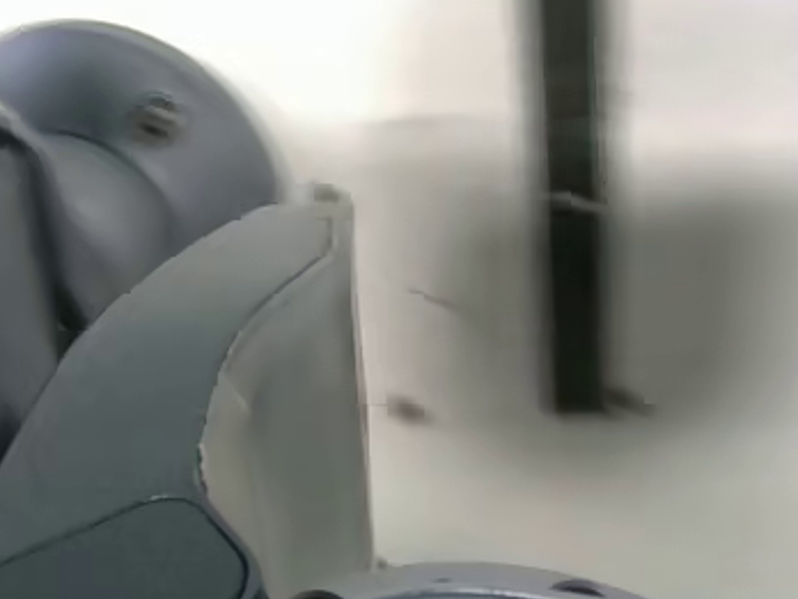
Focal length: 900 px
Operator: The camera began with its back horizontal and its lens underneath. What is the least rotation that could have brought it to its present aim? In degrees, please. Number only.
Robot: 30
